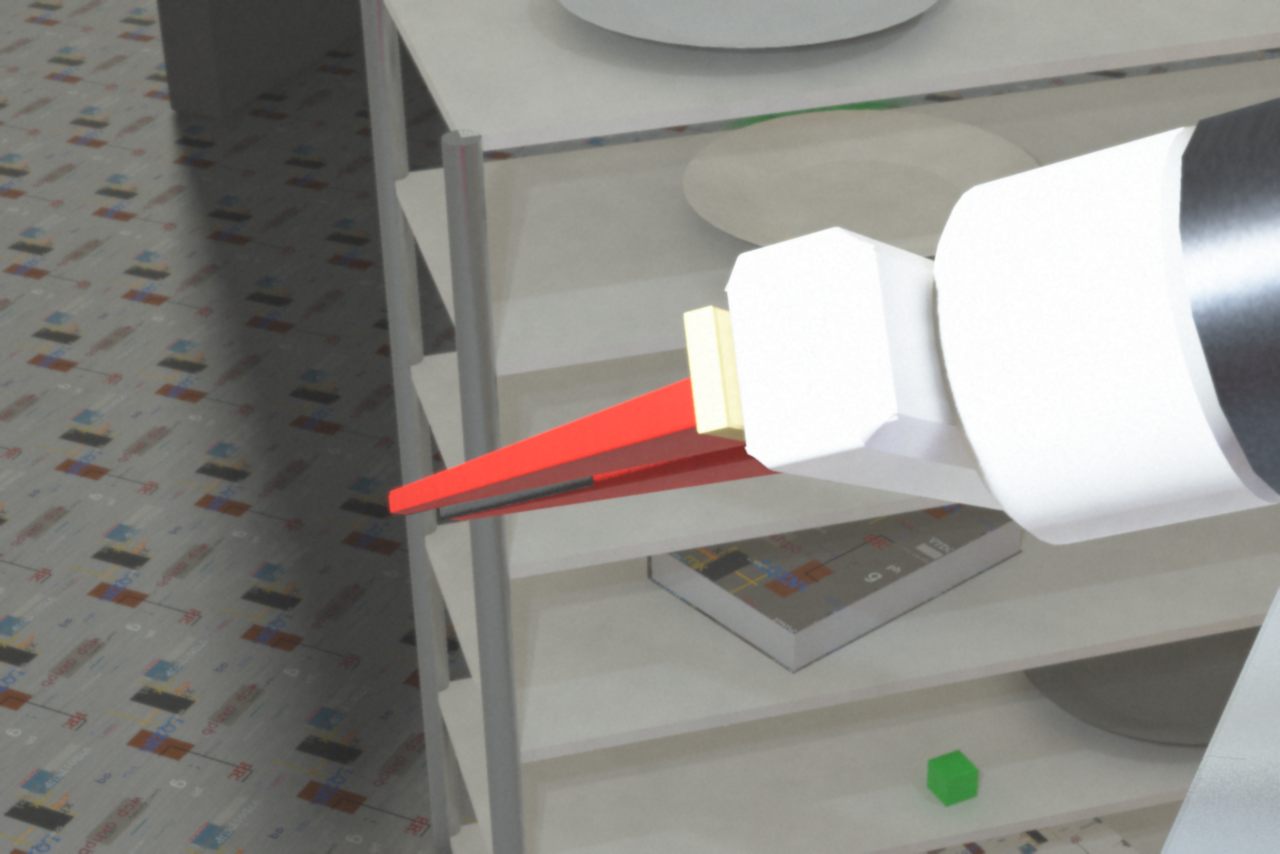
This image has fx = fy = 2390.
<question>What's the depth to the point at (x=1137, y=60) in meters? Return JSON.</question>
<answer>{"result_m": 1.32}</answer>
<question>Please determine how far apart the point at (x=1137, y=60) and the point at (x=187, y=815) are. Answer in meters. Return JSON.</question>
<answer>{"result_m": 0.95}</answer>
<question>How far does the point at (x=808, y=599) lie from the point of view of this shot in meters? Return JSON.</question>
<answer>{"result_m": 1.52}</answer>
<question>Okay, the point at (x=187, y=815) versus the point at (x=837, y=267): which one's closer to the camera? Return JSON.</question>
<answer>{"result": "point at (x=837, y=267)"}</answer>
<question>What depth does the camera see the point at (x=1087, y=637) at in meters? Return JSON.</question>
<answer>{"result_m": 1.53}</answer>
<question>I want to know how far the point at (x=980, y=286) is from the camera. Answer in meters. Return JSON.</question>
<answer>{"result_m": 0.36}</answer>
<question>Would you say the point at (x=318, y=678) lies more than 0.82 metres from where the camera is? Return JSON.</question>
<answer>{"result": true}</answer>
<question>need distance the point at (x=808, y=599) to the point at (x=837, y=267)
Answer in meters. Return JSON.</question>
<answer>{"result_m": 1.17}</answer>
